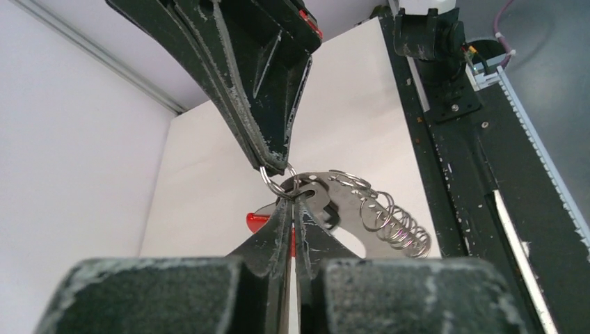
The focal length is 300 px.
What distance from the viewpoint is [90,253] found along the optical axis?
0.67 meters

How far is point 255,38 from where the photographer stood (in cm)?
16.9

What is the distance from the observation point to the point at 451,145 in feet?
1.54

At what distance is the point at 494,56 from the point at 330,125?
0.999ft

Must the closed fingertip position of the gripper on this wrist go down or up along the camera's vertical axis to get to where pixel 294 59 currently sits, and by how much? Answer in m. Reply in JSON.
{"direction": "up", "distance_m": 0.082}

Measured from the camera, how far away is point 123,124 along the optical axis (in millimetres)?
837

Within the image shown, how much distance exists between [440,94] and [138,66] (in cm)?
81.8

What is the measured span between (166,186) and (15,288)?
14.52 inches

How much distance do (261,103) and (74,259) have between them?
0.72m

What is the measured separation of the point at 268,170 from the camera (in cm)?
14.1

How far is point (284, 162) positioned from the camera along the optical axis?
0.14 m

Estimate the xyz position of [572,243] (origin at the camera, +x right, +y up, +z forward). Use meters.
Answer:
(0.320, -0.088, 0.345)

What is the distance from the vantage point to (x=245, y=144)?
14.1cm

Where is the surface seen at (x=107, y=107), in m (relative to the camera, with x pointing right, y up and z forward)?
(-0.516, 0.165, 0.809)

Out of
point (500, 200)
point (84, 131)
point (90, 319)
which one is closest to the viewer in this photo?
point (90, 319)

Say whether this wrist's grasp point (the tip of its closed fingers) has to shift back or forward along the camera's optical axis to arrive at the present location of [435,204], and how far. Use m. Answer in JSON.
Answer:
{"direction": "forward", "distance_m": 0.299}

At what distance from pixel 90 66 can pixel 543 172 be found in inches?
39.58

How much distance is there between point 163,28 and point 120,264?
148mm

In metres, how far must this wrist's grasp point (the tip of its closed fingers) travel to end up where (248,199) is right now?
0.52

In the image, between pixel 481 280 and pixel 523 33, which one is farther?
pixel 523 33

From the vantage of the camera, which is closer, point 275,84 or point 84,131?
point 275,84

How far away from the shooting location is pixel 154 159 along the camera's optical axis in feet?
2.93

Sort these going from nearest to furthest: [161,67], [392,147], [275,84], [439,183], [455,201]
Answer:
[275,84] → [455,201] → [439,183] → [392,147] → [161,67]

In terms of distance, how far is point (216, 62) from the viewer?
0.14 metres

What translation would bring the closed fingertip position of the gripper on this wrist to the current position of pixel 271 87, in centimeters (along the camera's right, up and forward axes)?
(-1.2, 6.1, 1.2)

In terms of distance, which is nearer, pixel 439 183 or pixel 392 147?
pixel 439 183

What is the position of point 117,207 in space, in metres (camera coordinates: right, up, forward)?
(-0.458, -0.099, 0.758)
